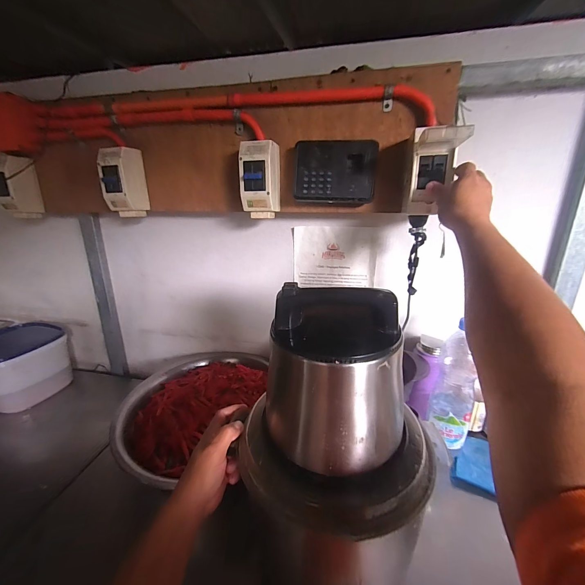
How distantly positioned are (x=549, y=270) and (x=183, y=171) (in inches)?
34.46

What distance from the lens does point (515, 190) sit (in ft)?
2.098

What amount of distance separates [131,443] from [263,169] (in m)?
0.630

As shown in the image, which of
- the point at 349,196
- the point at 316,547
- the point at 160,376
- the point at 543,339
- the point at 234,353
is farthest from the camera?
the point at 234,353

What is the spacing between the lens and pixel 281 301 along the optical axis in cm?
33.2

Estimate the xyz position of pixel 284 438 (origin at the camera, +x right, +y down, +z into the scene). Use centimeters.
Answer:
(-0.9, 17.9, 34.9)

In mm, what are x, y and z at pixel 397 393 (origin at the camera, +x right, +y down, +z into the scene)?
(126, 122, 342)

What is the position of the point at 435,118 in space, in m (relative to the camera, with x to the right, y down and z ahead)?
(0.268, -0.326, 0.531)

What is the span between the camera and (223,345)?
35.02 inches

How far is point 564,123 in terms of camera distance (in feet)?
1.858

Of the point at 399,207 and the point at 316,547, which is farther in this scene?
the point at 399,207

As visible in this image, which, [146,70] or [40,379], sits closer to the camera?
[146,70]

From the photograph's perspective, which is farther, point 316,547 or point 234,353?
point 234,353

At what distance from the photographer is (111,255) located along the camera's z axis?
885 mm

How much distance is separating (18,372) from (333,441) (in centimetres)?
92.8

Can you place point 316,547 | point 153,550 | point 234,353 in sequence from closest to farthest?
point 153,550 < point 316,547 < point 234,353

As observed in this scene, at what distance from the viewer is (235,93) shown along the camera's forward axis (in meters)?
0.602

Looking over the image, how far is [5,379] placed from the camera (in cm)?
77.2

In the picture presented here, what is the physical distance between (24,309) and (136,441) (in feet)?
2.759

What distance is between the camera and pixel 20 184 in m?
0.740

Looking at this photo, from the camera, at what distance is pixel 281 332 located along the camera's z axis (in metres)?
0.332

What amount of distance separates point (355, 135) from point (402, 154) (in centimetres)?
10.6

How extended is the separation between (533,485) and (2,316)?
153.5 centimetres
